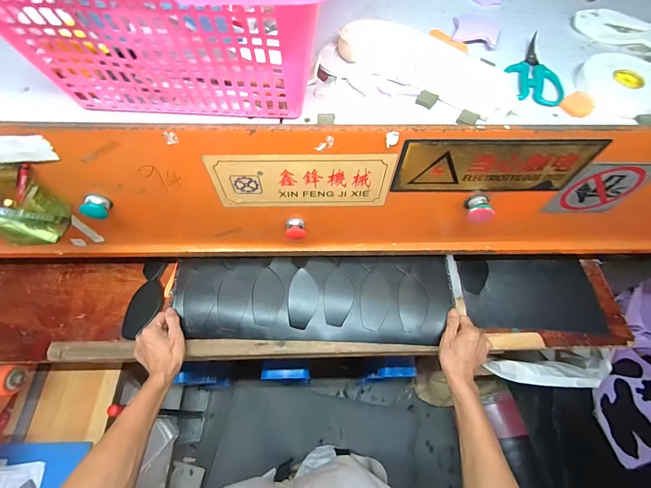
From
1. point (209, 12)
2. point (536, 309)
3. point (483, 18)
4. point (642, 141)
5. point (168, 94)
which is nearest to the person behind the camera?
point (209, 12)

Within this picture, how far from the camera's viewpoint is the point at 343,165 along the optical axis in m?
0.457

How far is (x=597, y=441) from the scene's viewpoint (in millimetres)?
1010

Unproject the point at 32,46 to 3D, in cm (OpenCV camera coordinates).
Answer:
(-31.2, -20.9, 33.9)

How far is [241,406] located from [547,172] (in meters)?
1.411

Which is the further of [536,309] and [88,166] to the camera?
[536,309]

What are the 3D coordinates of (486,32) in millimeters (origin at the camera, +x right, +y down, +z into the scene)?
(257, -338, 512)

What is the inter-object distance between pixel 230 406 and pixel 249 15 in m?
1.486

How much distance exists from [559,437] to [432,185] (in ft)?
3.436

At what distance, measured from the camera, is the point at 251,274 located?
2.192 feet

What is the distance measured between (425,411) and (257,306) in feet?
3.728

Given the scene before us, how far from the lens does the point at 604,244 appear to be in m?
0.689

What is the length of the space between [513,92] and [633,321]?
41.28 inches

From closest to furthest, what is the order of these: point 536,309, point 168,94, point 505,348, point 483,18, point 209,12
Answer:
point 209,12 → point 168,94 → point 483,18 → point 505,348 → point 536,309

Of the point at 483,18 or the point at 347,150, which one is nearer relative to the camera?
the point at 347,150

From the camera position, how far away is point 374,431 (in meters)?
1.342

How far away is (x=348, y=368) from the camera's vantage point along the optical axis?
1.536 meters

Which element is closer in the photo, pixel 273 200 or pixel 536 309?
pixel 273 200

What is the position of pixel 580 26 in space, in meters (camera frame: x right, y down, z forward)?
(0.431, -0.369, 0.542)

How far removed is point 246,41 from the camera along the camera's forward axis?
0.317 m

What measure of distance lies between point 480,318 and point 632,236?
1.173 feet

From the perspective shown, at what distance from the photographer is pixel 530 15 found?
0.547m

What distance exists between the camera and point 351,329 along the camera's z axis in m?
0.635
